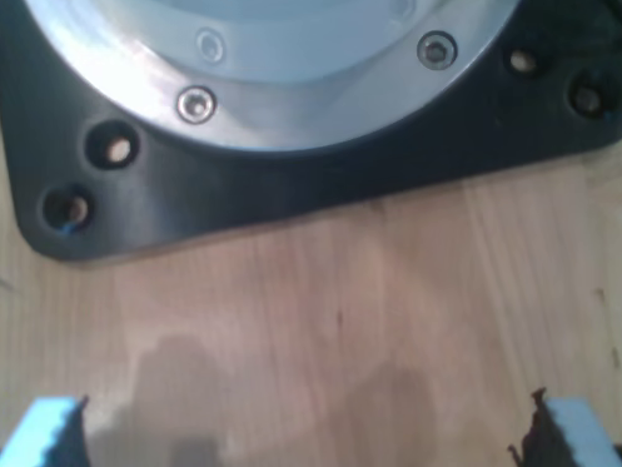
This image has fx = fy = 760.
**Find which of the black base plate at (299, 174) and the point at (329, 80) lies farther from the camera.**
The black base plate at (299, 174).

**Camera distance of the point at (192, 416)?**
Approx. 17.3 cm.

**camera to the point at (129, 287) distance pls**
Approx. 17.7 cm.

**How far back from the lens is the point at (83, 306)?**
Approx. 17.7 cm.

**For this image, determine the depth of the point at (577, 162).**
Approx. 17.2 cm.

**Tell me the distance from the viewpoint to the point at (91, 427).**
Approx. 17.5 cm.

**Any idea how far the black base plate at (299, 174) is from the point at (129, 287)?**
Approx. 4.9 cm.

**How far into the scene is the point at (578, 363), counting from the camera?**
Approx. 16.9 cm.

